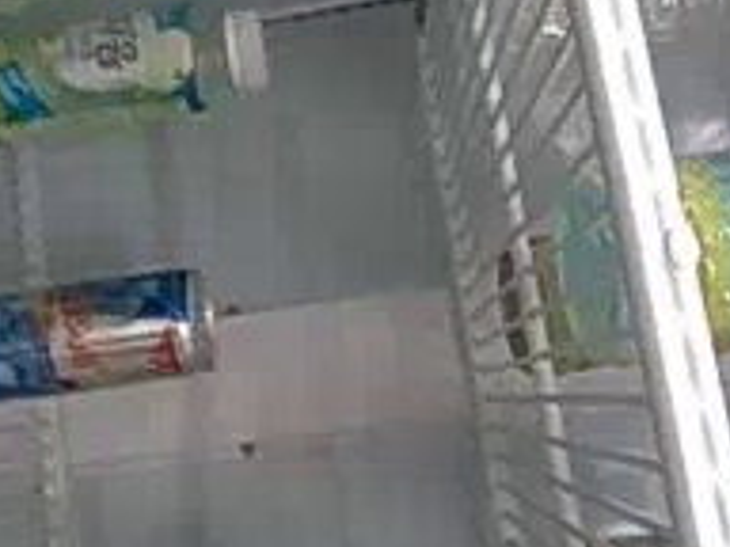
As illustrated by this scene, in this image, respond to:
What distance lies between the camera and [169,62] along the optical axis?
1.302 ft

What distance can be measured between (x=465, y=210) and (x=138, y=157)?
0.228m

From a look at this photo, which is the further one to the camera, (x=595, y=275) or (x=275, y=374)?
(x=275, y=374)

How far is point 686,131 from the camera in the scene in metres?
0.571

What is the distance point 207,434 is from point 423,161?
0.229m

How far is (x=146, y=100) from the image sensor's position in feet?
1.340

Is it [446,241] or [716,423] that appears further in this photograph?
[446,241]

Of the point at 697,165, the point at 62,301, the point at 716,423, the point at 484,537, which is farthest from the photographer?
the point at 484,537

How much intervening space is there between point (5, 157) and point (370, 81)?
0.838 ft

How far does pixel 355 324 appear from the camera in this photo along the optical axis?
1.753ft

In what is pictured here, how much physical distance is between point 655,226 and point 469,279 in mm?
313

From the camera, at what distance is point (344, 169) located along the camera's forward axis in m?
0.556

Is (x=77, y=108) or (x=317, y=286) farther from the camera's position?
(x=317, y=286)

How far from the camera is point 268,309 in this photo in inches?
21.55

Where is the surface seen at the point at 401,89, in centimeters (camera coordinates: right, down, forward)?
(2.2, -12.3, 56.0)

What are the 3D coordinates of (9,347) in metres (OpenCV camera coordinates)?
(-0.167, 0.035, 0.370)

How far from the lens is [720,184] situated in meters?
0.257

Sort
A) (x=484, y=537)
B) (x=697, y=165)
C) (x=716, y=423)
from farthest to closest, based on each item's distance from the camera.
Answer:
(x=484, y=537) → (x=697, y=165) → (x=716, y=423)

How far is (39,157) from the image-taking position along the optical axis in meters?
0.560

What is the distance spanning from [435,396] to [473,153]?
0.165m

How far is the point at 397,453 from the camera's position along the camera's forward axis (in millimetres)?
531

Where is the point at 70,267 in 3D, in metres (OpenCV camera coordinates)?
(-0.204, -0.004, 0.549)
